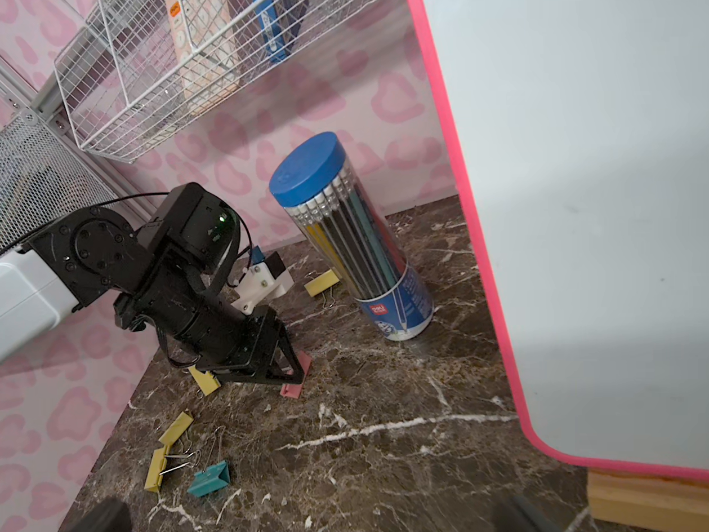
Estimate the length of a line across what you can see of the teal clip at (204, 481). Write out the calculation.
True span ≈ 5.3 cm
Edges: (188, 489), (228, 471)
Span in the image = √((228 − 188)² + (489 − 471)²) = 44 px
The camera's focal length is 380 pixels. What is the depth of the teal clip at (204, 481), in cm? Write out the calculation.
Distance from the camera = focal length × true span / span in the image = 380 × 5.3 / 44 = 45.8 cm
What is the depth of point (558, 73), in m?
0.144
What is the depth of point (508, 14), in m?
0.144
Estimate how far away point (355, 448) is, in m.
0.369
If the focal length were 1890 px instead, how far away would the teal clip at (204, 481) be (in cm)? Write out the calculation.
Distance from the camera = focal length × true span / span in the image = 1890 × 5.3 / 44 = 227.7 cm
